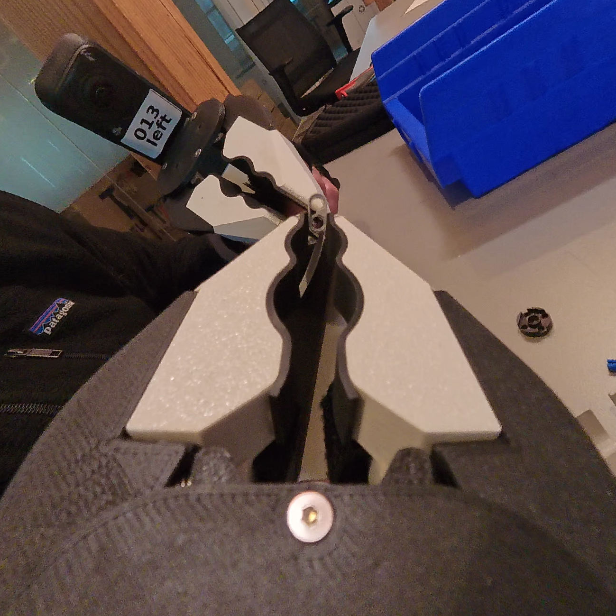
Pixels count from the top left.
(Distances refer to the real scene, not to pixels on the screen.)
[INFO] dist the point at (166, 60) to the point at (352, 83): 38 centimetres
[INFO] more remote of the point at (411, 142) and the point at (352, 83): the point at (352, 83)
[INFO] distance camera to the point at (488, 361): 8 centimetres
[INFO] the point at (327, 293) depth (from camera): 32 centimetres
[INFO] estimated depth of the point at (106, 181): 269 centimetres
[INFO] the point at (166, 60) depth from viewpoint: 55 centimetres
[INFO] the point at (276, 303) range from camera: 10 centimetres
